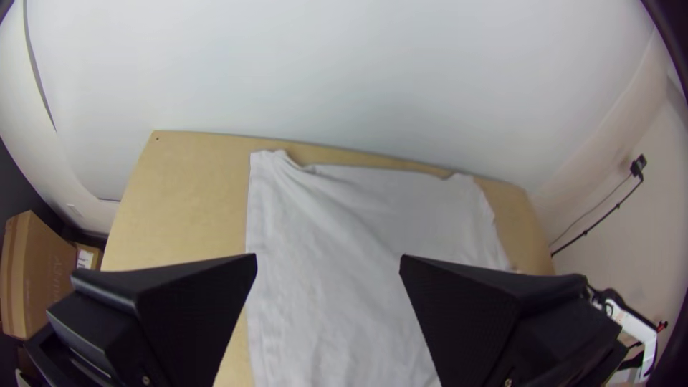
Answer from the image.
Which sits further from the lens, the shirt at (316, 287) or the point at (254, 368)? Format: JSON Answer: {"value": "shirt at (316, 287)"}
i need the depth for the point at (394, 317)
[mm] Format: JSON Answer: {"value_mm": 371}
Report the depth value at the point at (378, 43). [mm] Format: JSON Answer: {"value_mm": 369}
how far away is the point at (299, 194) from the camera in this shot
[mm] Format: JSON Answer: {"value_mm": 456}
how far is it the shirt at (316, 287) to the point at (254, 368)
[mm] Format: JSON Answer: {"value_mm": 162}
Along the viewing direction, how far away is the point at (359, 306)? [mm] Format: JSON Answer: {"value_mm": 369}
